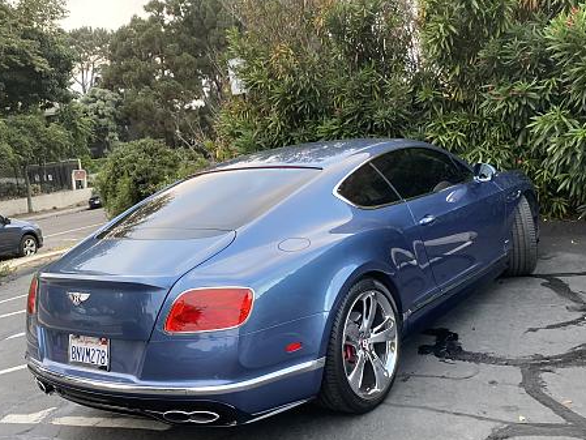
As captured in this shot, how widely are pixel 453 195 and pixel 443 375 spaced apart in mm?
1354

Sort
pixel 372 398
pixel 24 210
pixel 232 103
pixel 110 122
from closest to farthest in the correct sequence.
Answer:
pixel 372 398, pixel 232 103, pixel 24 210, pixel 110 122

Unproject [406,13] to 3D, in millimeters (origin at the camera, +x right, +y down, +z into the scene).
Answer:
(1576, -2849, 8941)

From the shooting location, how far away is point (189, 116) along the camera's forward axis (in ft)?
125

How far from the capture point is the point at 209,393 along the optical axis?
285 cm

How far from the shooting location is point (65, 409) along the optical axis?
4189 millimetres

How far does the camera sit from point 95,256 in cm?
349

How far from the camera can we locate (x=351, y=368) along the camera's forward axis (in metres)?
3.40

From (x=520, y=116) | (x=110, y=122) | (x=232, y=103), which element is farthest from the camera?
(x=110, y=122)

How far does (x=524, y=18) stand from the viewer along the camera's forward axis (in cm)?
790

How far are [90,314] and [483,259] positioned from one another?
2.91 metres

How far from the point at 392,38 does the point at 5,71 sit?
33.8 m

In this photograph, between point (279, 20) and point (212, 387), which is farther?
point (279, 20)

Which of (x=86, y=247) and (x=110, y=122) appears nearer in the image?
(x=86, y=247)

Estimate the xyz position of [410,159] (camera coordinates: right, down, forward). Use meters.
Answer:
(0.85, -0.43, 4.60)

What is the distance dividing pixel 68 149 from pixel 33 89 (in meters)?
4.40

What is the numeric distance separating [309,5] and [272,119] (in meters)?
2.81

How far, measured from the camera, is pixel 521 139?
7560mm

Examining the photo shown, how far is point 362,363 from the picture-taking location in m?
3.44

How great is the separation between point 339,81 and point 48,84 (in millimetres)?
33653

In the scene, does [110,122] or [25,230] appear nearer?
[25,230]

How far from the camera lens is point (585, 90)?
6645mm

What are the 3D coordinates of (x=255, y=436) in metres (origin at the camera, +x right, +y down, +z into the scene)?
(-0.20, 1.17, 3.42)
